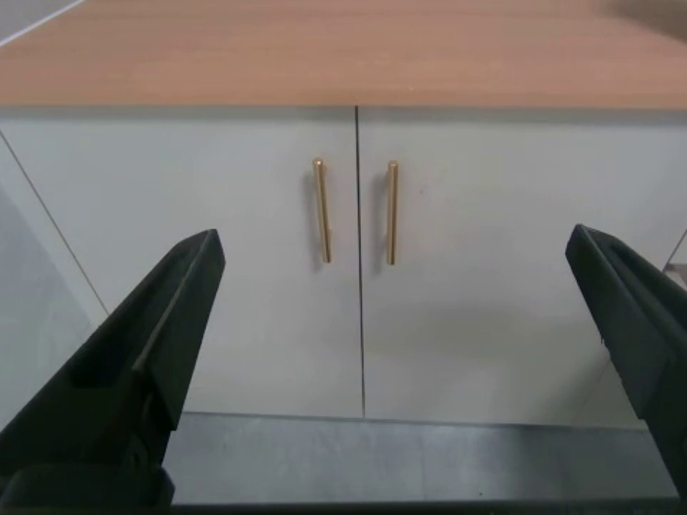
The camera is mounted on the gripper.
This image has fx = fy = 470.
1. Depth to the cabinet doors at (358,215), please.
Roughly 592mm.
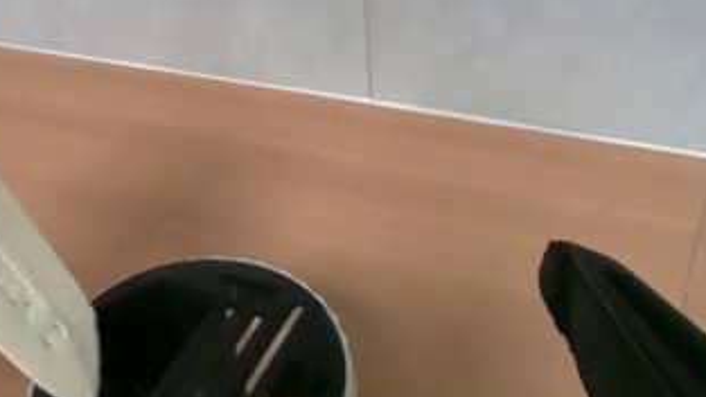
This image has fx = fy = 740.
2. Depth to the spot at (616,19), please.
Roughly 657mm.
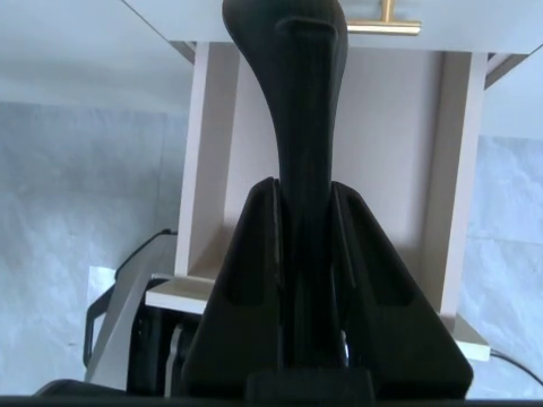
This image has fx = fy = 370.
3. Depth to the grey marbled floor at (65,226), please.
Roughly 1157mm.
